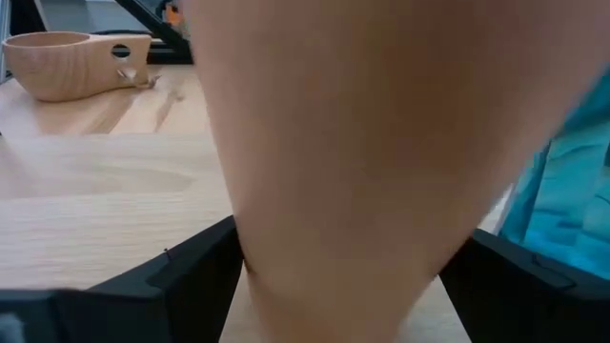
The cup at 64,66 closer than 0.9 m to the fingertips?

yes

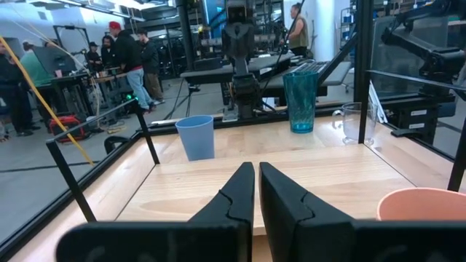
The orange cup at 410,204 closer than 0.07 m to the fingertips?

no

